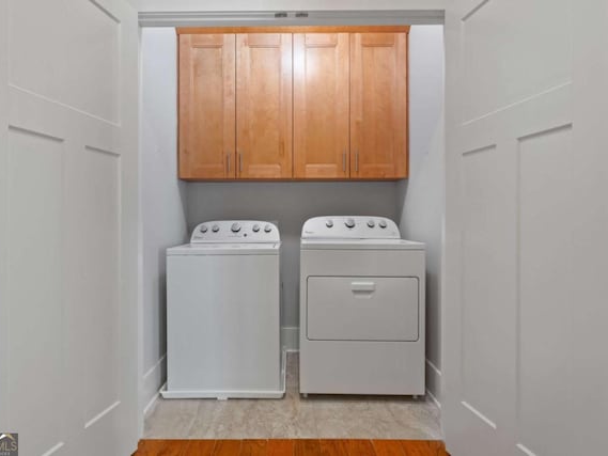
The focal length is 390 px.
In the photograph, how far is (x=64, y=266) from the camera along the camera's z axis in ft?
3.65

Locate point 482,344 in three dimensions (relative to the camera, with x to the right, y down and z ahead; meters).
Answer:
(0.59, 0.39, 1.33)

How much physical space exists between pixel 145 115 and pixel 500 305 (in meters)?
1.84

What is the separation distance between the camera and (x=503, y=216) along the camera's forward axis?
122 cm

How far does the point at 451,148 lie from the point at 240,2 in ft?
3.32

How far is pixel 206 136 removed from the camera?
2526 mm

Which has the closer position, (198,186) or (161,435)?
(161,435)

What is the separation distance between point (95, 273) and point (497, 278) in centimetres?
128

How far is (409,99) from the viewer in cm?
253

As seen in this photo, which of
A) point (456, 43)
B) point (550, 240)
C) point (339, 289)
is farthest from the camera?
point (339, 289)

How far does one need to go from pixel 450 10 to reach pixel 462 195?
0.74 m

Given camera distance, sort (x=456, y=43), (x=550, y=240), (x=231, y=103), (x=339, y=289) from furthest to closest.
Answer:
(x=231, y=103)
(x=339, y=289)
(x=456, y=43)
(x=550, y=240)

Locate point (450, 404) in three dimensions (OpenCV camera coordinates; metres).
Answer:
(0.56, 0.68, 1.54)

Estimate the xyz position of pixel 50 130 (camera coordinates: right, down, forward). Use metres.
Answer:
(-0.68, -0.26, 1.04)

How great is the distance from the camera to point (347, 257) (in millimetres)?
2089

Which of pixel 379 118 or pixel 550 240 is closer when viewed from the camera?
pixel 550 240

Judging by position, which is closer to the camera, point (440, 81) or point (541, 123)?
point (541, 123)

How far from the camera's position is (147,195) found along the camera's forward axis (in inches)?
78.3

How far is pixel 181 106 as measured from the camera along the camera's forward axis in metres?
2.51

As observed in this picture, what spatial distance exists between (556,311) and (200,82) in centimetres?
228

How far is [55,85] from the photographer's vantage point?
3.49 feet

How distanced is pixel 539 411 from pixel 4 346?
53.5 inches

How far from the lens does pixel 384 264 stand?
6.86 feet
